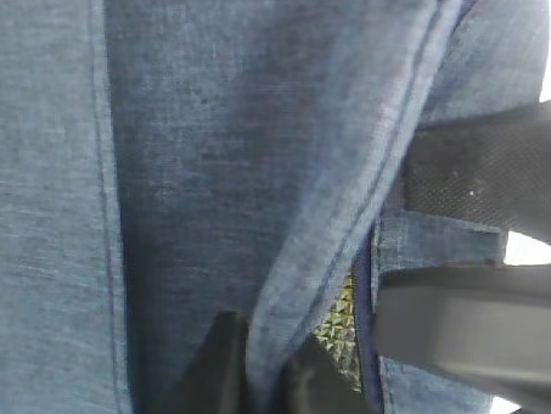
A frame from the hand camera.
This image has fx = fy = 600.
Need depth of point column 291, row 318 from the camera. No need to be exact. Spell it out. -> Four inches
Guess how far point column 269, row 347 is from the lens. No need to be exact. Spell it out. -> Four inches
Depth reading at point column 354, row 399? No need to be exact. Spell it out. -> Three inches
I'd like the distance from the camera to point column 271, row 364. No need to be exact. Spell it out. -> Four inches
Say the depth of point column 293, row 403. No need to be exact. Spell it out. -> Three inches
